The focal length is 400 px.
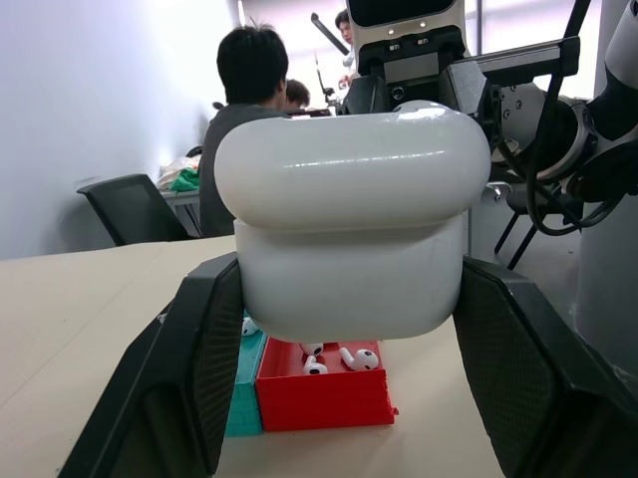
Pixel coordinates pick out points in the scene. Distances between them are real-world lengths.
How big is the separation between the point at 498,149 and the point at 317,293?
0.705 ft

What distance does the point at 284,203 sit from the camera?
0.247ft

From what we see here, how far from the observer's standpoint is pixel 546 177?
0.950ft

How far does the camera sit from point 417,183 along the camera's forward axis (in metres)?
0.07

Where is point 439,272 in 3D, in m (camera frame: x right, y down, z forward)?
(0.026, 0.007, 0.084)

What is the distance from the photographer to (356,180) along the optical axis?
0.07m

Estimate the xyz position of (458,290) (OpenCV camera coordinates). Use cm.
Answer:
(3.2, 1.1, 8.8)

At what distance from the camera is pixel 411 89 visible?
170mm

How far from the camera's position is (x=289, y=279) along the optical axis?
0.09 metres

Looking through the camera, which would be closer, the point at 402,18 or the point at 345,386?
the point at 402,18

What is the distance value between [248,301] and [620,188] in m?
0.31

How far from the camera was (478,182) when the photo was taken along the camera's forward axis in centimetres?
7.6

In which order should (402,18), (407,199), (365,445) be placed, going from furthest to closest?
(365,445) > (402,18) > (407,199)

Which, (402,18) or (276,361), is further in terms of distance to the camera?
(276,361)

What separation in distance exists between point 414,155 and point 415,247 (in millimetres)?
19

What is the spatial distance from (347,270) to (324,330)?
1.5 cm

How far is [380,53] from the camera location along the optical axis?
16.9 cm
